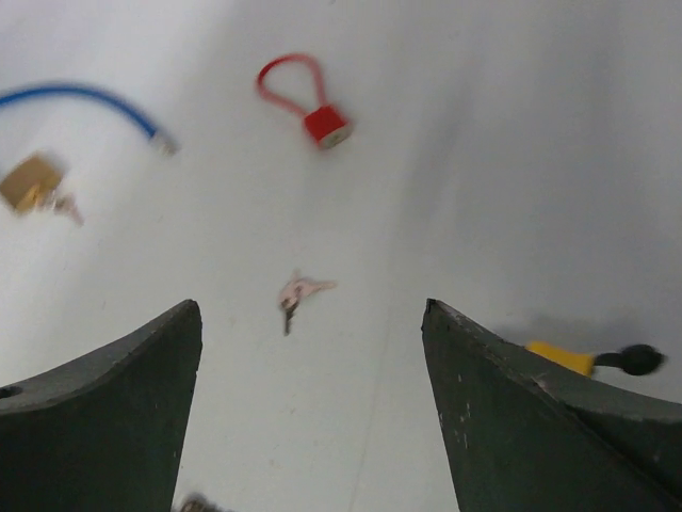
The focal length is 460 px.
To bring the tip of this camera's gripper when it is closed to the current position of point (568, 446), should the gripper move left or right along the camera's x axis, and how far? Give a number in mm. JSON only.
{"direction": "right", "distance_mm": 42}

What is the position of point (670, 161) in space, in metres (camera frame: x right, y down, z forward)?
(0.248, -0.071, 0.358)

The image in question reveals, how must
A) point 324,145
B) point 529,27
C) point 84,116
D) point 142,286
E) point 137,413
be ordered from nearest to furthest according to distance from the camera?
point 137,413 → point 142,286 → point 324,145 → point 529,27 → point 84,116

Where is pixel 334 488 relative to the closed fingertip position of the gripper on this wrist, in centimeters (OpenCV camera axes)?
(0.5, 13.0, 14.1)

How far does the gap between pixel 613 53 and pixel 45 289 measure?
0.544m

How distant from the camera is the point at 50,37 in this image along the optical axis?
56.8 cm

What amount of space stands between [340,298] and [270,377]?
0.078 metres

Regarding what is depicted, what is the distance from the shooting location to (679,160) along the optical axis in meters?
0.357

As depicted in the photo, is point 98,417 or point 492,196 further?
point 492,196

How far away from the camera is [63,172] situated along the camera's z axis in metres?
0.454

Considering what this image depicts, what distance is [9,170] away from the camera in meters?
0.469

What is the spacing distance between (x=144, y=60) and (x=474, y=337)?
54.0cm

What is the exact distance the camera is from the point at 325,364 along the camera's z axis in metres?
0.327

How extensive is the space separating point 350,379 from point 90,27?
0.554 meters

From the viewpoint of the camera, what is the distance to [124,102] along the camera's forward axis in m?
0.486

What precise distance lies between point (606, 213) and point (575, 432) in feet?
1.082

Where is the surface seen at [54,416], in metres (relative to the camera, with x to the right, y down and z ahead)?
(-0.041, 0.023, 0.062)

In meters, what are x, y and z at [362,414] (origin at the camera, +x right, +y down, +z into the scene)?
(0.014, 0.106, 0.308)

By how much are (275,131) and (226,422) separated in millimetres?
263

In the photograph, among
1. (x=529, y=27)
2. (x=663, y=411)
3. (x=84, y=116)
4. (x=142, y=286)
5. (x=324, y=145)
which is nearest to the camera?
(x=663, y=411)

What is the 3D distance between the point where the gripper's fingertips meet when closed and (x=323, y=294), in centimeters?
20.2

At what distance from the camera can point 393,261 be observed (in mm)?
355

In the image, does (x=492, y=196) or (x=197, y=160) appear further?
(x=197, y=160)

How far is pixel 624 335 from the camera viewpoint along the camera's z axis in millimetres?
307

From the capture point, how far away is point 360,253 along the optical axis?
362mm

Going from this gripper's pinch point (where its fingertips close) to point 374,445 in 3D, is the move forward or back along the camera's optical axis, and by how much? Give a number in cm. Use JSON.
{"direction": "forward", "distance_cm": 14.9}

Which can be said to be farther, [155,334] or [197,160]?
[197,160]
